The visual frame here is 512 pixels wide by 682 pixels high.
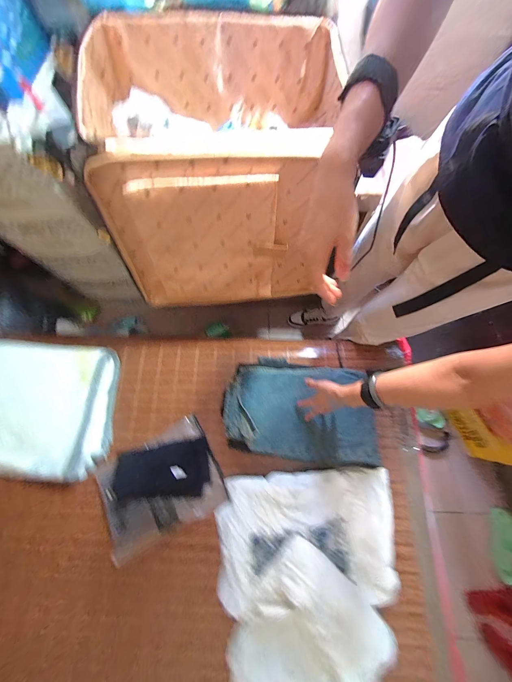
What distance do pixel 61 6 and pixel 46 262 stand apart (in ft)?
2.262

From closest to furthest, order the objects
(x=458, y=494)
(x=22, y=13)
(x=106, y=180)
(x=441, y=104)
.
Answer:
(x=106, y=180) < (x=22, y=13) < (x=441, y=104) < (x=458, y=494)

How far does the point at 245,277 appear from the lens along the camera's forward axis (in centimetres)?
65.3

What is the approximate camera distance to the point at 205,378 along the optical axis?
784 mm

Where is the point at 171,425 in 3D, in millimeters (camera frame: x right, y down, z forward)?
(-260, 262, 746)

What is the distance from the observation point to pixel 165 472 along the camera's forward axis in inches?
27.14

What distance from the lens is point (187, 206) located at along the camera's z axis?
19.14 inches

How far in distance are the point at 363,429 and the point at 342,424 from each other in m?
0.068

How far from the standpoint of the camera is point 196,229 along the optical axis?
53.4 centimetres

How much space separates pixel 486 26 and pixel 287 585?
1.439 m

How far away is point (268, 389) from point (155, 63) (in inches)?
34.70

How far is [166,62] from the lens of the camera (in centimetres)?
59.0

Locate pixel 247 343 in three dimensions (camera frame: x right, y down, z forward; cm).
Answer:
(-2.8, 0.9, 82.7)

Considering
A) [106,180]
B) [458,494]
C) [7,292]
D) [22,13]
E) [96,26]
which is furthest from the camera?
[7,292]

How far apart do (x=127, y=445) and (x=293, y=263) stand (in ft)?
2.344

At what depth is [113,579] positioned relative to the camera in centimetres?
63.2

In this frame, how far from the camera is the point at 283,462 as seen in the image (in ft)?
2.254

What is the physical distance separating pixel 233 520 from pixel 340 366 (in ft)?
1.745

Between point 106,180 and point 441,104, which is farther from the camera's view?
point 441,104

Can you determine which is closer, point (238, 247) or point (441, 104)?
point (238, 247)

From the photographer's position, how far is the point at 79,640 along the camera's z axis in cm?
59.5

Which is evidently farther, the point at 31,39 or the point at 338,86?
the point at 31,39

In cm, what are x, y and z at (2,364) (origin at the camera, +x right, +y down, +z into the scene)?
(-71.1, 6.7, 67.8)
